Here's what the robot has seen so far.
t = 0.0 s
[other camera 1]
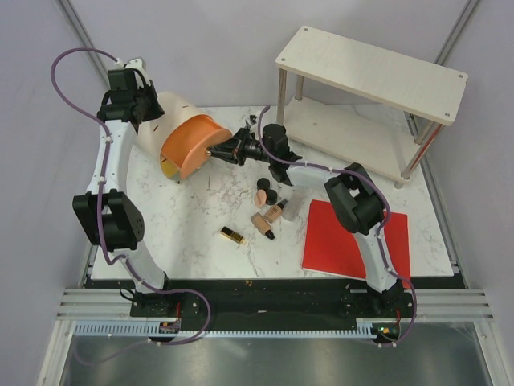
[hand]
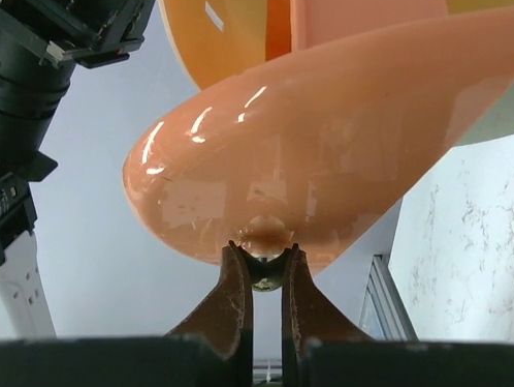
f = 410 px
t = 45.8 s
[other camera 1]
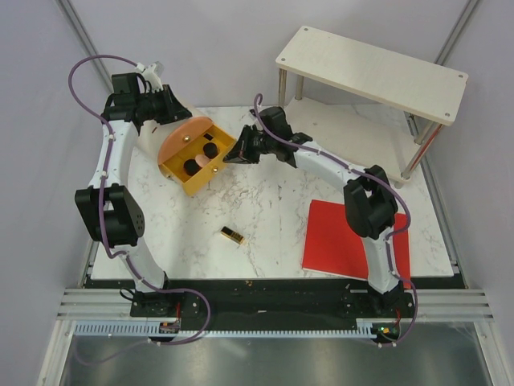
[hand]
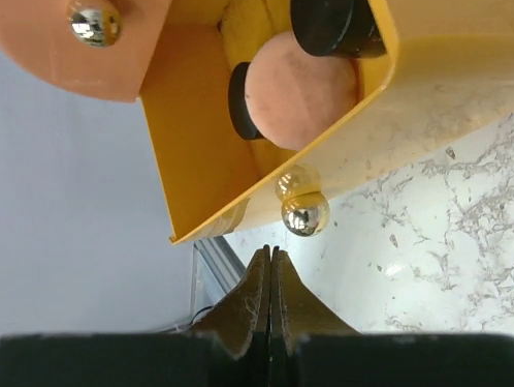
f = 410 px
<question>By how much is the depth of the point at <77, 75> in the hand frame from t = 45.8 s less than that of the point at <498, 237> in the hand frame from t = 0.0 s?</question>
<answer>10.1cm</answer>
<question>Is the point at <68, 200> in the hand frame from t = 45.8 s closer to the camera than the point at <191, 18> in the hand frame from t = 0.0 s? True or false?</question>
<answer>false</answer>
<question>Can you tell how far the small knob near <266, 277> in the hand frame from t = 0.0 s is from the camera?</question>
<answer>11.3cm</answer>
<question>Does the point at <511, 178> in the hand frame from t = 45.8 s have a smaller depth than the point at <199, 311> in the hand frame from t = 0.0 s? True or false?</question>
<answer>false</answer>
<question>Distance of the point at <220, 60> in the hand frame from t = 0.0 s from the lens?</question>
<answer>23.1cm</answer>
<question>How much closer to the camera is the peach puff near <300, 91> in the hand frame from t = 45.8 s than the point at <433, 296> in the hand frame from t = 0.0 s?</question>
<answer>26.9cm</answer>
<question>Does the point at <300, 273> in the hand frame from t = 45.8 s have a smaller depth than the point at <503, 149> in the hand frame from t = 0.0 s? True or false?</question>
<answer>false</answer>
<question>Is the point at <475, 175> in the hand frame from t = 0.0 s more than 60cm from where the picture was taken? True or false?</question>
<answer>false</answer>
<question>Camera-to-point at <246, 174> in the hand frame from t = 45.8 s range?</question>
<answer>30.2cm</answer>
